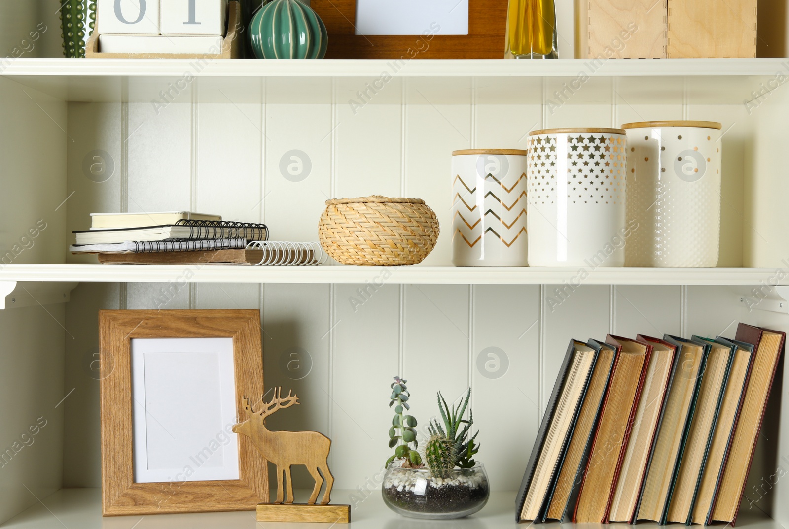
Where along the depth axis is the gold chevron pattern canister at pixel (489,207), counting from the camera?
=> ~1.063 m
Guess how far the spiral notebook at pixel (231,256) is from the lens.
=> ~1.017 m
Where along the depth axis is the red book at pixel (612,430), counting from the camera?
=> ~1.045 m
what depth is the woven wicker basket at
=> ~1.001 m
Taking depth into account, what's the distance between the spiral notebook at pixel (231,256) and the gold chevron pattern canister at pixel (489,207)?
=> ~0.294 m
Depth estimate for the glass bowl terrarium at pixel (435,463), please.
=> ~1.049 m
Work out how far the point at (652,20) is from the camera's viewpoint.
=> ~1.037 m
